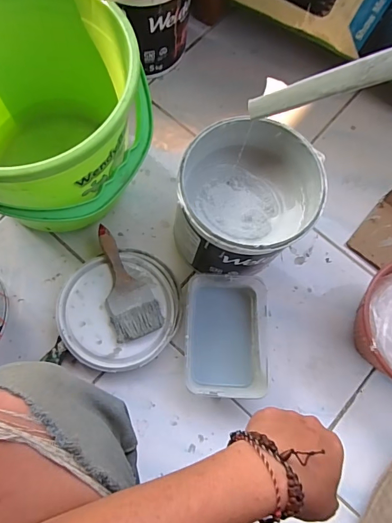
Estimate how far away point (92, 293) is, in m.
0.57
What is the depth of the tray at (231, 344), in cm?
57.5
